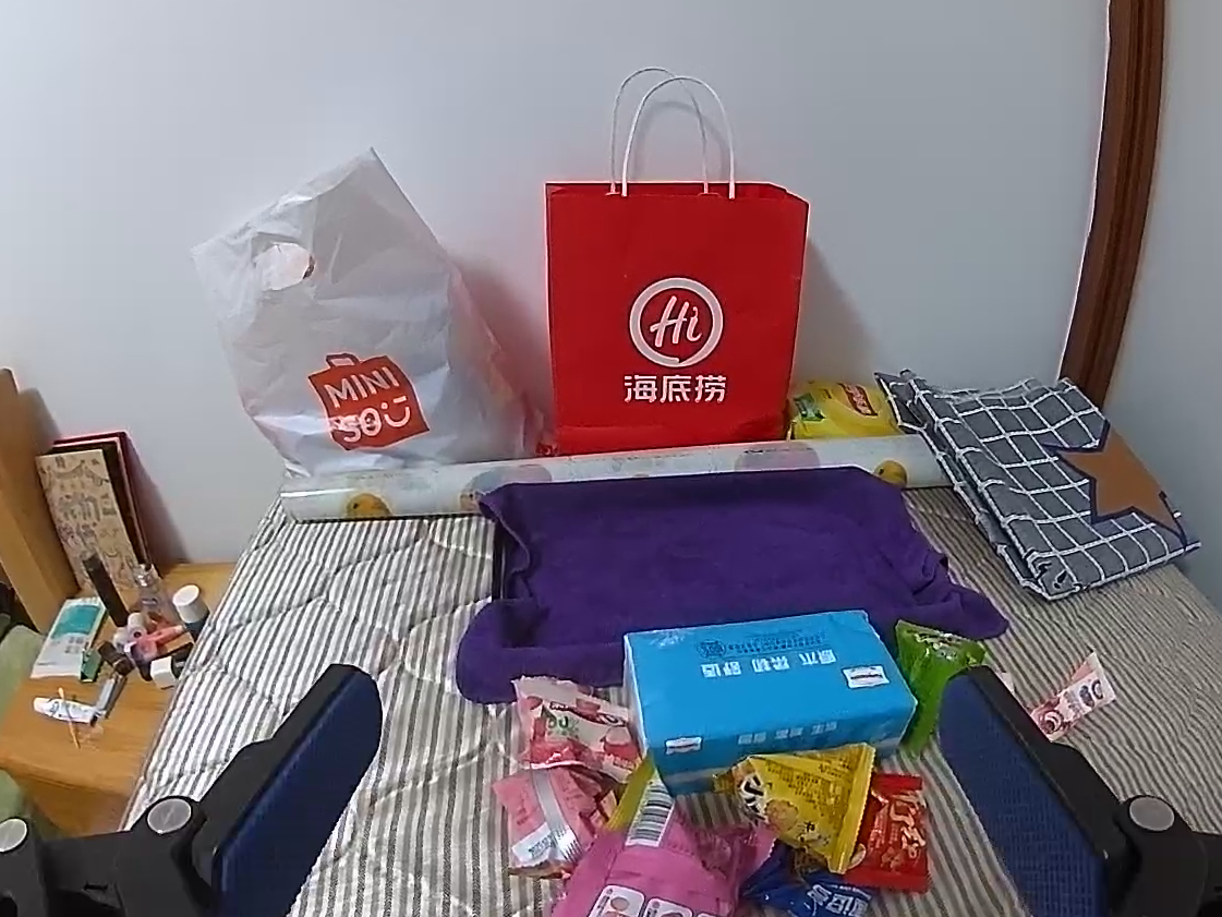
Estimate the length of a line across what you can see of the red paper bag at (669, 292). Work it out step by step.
Real size ≈ 22.2 cm
Edge pixels: (548, 299), (800, 286)
Apparent size = √((800 - 548)² + (299 - 286)²) = 252 px
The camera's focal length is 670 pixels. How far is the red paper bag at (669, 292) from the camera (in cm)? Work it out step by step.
Depth = focal length · real size / apparent size = 670 · 22.2 / 252 = 59.0 cm
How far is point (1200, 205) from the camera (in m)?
0.538
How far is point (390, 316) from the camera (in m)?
0.491
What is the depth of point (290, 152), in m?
0.544
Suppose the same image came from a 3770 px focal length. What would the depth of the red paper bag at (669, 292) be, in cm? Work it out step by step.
Depth = focal length · real size / apparent size = 3770 · 22.2 / 252 = 332.1 cm
